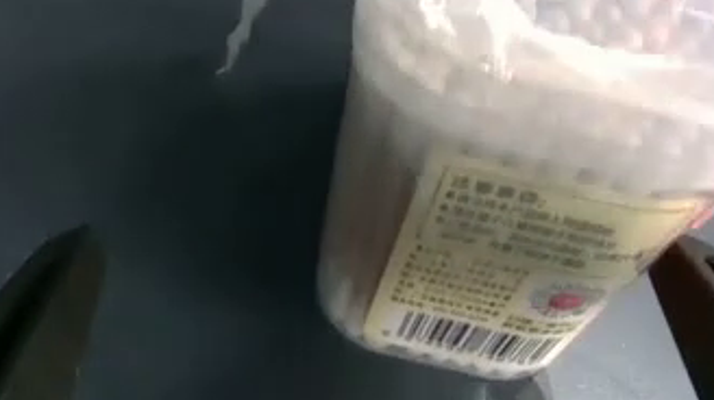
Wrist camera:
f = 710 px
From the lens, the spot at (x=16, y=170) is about 0.167 meters away.
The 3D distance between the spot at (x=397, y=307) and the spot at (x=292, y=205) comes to 0.050 meters.
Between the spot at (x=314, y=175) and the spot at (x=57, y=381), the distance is 0.091 meters.
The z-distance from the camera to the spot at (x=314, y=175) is 0.179 meters.
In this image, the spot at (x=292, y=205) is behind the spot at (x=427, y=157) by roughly 0.074 meters.
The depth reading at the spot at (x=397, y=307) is 0.133 meters.
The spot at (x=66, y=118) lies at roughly 0.178 meters from the camera.
